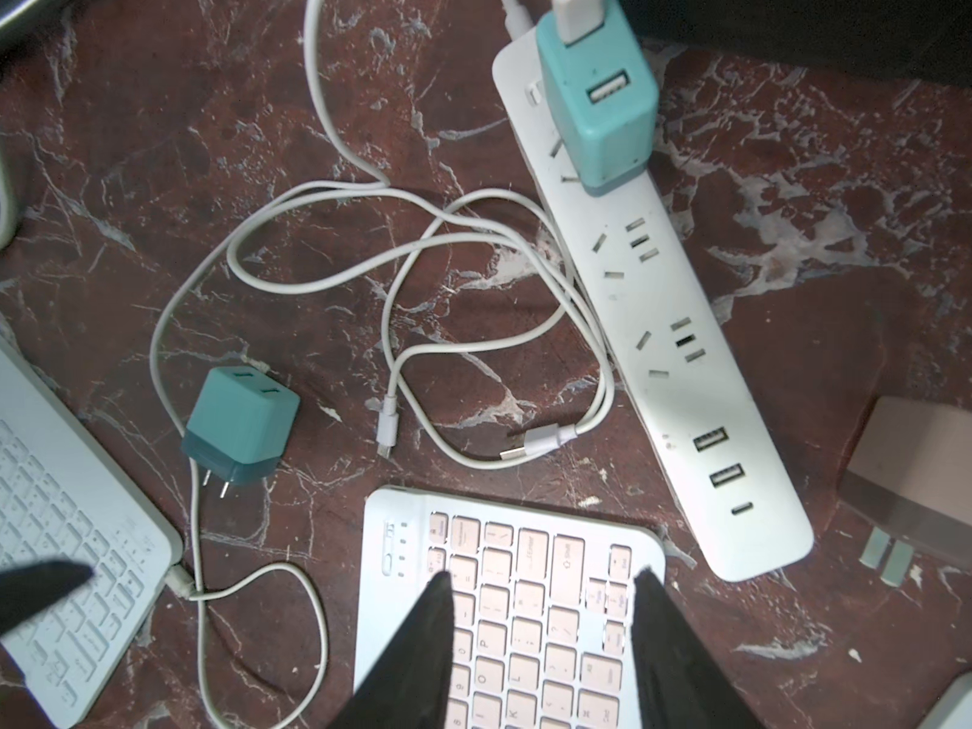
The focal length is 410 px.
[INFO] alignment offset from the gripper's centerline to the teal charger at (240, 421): 150 mm left; 28 mm down
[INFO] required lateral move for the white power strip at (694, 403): right
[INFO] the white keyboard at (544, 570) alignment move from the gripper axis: 1 mm right; 82 mm down
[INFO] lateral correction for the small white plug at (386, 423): left
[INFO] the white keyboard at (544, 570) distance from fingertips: 107 mm
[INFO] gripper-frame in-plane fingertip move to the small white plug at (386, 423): 79 mm left; 31 mm down
